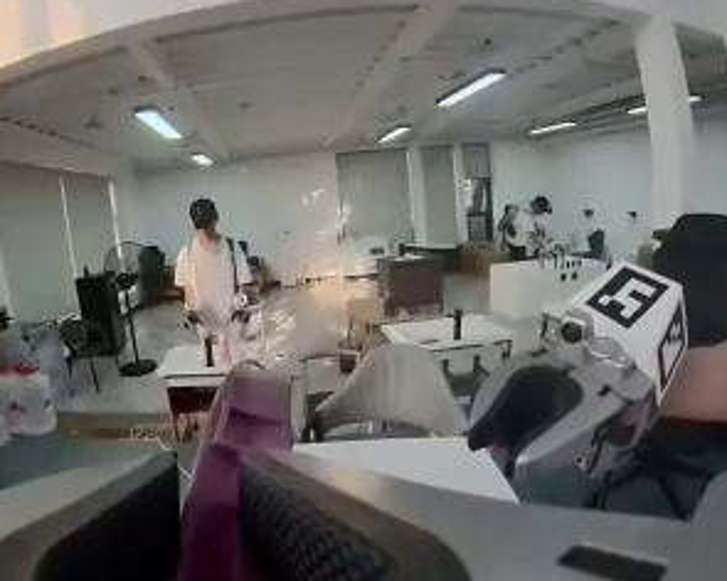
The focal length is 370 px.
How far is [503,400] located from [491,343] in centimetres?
208.9

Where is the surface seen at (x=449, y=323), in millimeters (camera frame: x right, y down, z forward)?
(549, 209, 2511)

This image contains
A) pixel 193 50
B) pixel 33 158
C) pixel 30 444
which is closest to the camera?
pixel 30 444

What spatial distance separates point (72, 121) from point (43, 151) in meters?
0.617

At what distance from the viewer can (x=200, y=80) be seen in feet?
9.287

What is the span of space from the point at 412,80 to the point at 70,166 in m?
4.325

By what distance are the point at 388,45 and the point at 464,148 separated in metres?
2.902

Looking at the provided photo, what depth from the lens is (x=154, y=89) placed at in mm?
2688

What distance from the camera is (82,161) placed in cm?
381.8

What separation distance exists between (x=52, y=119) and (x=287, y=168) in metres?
3.090

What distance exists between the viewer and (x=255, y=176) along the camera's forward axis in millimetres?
4885

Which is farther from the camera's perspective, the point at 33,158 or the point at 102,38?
the point at 33,158

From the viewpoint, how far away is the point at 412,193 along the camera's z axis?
5.599m

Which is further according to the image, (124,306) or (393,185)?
(393,185)

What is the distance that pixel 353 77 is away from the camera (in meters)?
3.619

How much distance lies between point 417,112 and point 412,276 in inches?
86.13

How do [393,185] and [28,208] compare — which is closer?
[28,208]

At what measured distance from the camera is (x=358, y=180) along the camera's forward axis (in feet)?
17.276

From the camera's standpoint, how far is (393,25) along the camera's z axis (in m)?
2.593

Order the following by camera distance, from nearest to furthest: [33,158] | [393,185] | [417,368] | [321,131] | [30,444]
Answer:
[417,368] < [30,444] < [33,158] < [321,131] < [393,185]

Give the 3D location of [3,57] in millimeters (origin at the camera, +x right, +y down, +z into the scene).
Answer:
(-1822, -1337, 1153)

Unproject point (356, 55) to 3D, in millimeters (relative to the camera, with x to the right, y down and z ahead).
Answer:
(65, -2050, 3052)

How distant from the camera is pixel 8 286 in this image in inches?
96.91
